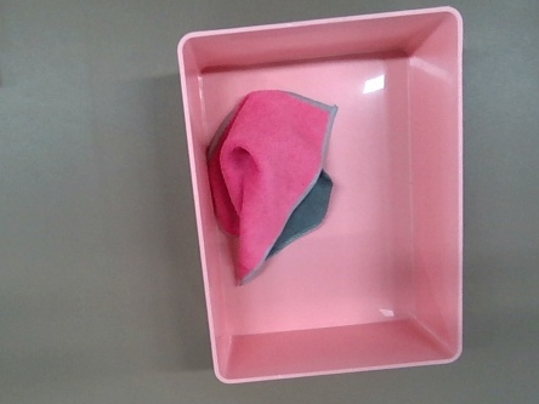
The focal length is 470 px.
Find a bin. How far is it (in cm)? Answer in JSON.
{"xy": [429, 185], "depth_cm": 48.1}
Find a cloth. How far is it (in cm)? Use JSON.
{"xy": [271, 178], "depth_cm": 46.1}
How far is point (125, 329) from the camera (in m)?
0.554
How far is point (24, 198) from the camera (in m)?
0.522
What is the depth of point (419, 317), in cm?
53.3
